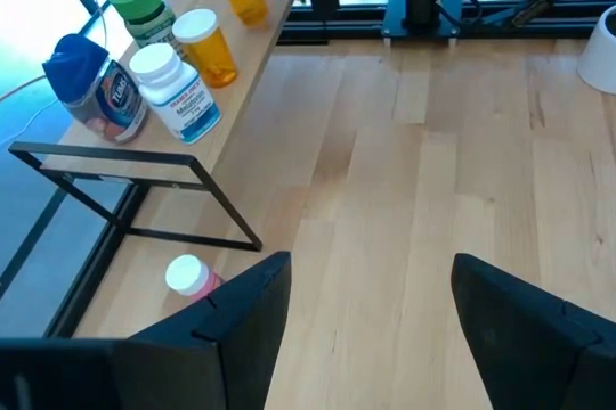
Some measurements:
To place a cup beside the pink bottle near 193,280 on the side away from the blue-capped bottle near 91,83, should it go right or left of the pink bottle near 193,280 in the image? right
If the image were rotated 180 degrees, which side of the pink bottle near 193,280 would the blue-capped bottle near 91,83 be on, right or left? right
